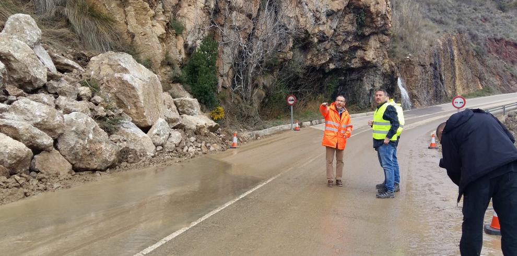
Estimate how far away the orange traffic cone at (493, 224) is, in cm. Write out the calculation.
Edge pixels: (493, 211), (496, 235)
Physical size ≈ 32.7 cm
Size in pixels = √((496 − 493)² + (235 − 211)²) = 24 px
Focal length ≈ 370 px
Depth = focal length × physical size ÷ size in pixels = 370 × 32.7 ÷ 24 = 504.1 cm
